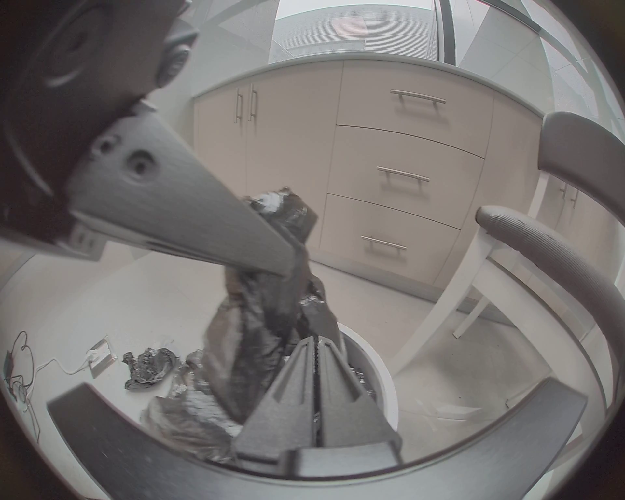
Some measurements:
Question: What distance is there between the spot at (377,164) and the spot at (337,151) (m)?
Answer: about 0.133 m

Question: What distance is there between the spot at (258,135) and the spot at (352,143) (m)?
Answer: about 0.369 m

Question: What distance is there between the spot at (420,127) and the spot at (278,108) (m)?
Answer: about 0.465 m

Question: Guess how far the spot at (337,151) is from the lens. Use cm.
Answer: about 48.0 cm

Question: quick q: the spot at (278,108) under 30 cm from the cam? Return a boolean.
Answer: false

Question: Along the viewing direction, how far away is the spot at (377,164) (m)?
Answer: about 0.450 m

